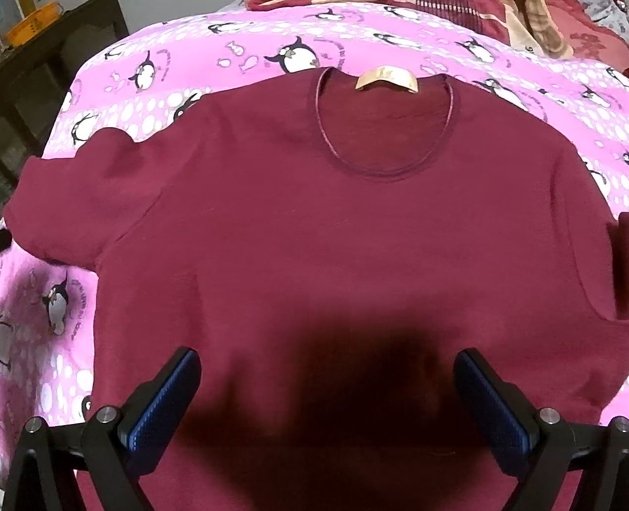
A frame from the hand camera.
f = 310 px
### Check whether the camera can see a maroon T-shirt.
yes

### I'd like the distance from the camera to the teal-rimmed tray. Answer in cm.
not in this picture

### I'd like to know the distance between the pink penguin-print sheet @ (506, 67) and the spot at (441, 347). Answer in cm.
33.9 centimeters

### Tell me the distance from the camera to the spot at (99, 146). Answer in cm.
21.4 centimeters

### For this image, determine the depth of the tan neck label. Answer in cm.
19.6 centimeters

